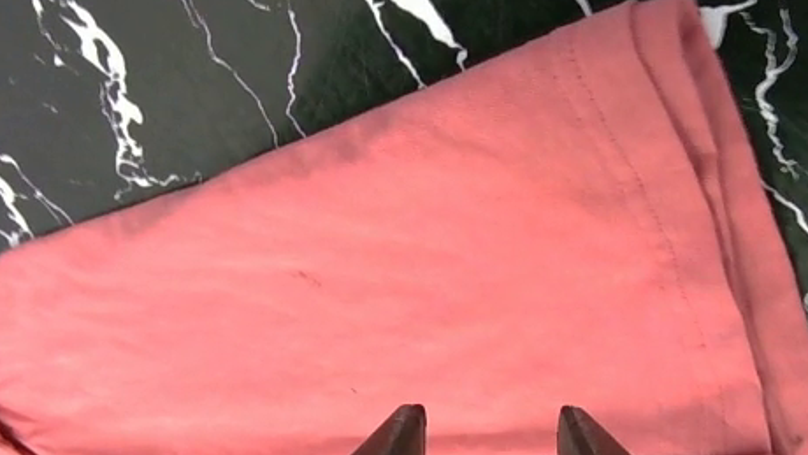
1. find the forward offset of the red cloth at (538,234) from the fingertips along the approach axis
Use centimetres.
7.6 cm or so.
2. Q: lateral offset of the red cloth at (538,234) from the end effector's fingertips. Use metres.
Best guess: 0.015 m right.
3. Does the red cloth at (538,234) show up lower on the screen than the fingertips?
No.
